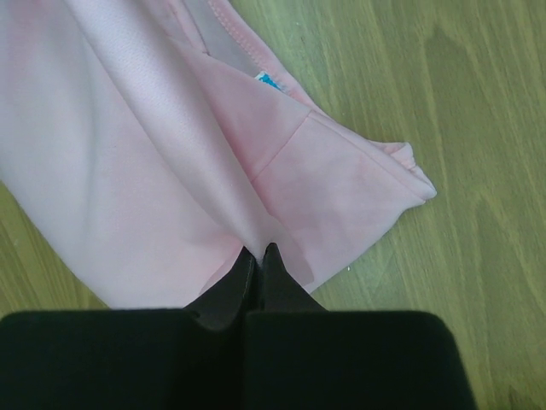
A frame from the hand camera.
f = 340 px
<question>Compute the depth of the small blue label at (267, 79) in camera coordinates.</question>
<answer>20.6 cm</answer>
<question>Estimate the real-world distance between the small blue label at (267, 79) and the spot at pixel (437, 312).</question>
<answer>18.8 cm</answer>
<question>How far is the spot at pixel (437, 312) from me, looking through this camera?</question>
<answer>22.3 cm</answer>
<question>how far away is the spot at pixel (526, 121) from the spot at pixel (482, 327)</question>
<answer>13.4 cm</answer>
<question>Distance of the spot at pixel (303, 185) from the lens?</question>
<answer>20.9 cm</answer>
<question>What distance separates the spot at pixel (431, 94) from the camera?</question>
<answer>20.1 cm</answer>
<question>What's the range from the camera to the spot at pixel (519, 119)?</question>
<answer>19.8 cm</answer>
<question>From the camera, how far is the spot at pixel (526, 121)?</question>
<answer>19.8 cm</answer>
